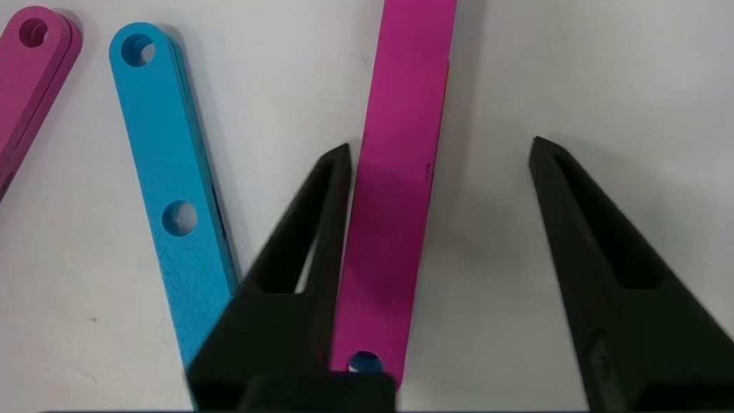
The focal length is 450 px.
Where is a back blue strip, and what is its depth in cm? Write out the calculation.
Position in the image: (166, 182)
Endpoints: (143, 201), (213, 184)
Apparent size = √((213 - 143)² + (201 - 184)²) = 72 px
Physical size ≈ 1.9 cm
Depth = focal length × physical size / apparent size = 450 × 1.9 / 72 = 11.9 cm
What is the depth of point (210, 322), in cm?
12.3
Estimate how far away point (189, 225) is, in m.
0.13
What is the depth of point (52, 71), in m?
0.13
